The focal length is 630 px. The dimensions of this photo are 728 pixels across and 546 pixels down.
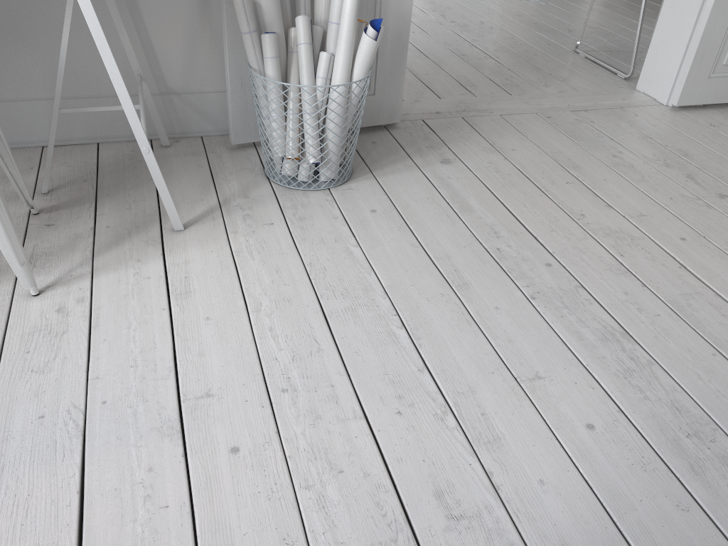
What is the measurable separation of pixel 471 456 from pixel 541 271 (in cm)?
69

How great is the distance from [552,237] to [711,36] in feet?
4.85

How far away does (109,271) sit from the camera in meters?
1.58

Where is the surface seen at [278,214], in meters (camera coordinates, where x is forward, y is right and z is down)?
(1.86, -0.25, -0.17)

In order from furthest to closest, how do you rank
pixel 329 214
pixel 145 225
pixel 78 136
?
pixel 78 136
pixel 329 214
pixel 145 225

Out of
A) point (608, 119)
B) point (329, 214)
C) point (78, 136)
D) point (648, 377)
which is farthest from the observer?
point (608, 119)

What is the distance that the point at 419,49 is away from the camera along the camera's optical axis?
3343mm

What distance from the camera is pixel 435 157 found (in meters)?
2.25

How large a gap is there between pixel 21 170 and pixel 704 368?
6.55 feet

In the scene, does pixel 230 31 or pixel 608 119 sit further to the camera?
pixel 608 119

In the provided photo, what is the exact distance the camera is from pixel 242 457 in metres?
1.15

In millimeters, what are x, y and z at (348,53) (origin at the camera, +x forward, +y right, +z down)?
(1866, -47, -643)

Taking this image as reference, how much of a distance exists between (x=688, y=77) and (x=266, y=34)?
192 cm

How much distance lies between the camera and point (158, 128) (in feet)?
7.02

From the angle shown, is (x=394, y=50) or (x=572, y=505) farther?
(x=394, y=50)

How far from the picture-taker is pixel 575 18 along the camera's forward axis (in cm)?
414

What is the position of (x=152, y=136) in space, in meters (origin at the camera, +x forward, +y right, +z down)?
(2.22, -0.75, -0.47)

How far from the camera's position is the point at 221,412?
1.23 m

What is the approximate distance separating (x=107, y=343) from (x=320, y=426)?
20.3 inches

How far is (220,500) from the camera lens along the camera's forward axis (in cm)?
108

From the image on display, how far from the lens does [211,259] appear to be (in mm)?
1649

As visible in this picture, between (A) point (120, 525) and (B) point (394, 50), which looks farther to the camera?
(B) point (394, 50)

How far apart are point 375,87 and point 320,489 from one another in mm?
1597
